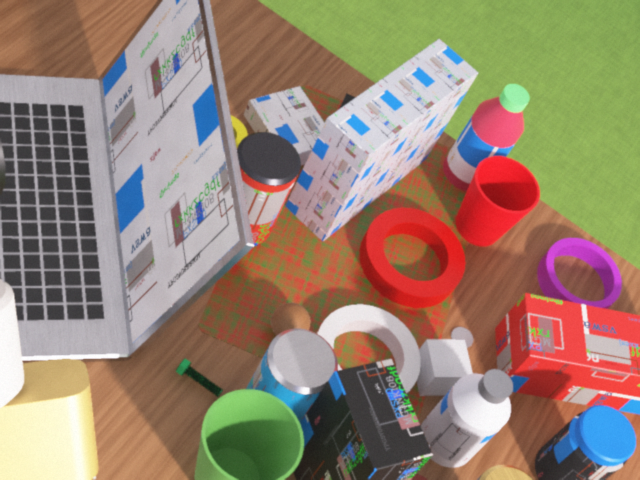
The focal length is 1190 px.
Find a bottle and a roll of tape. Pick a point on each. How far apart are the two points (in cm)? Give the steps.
Bottle: at (468, 417), depth ≈ 112.1 cm
Roll of tape: at (395, 280), depth ≈ 127.0 cm
Difference in the image plane ≈ 13.7 cm
Depth difference = 127.0 − 112.1 = 14.9 cm
Distance = √(difference in the image plane² + depth difference²) = √(13.7² + 14.9²) = 20.2 cm
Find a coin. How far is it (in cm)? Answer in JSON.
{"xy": [462, 335], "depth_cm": 128.5}
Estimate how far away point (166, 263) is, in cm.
111.6
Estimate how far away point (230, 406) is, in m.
1.073
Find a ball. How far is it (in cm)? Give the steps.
Location: (290, 318)
Edges: (271, 321), (308, 314)
Size in pixels = √((308 − 271)² + (321 − 314)²) = 38 px
Real size ≈ 3.8 cm
Distance from the camera = focal length × real size / size in pixels = 1190 × 3.8 / 38 = 119.0 cm
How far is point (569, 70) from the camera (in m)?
2.565
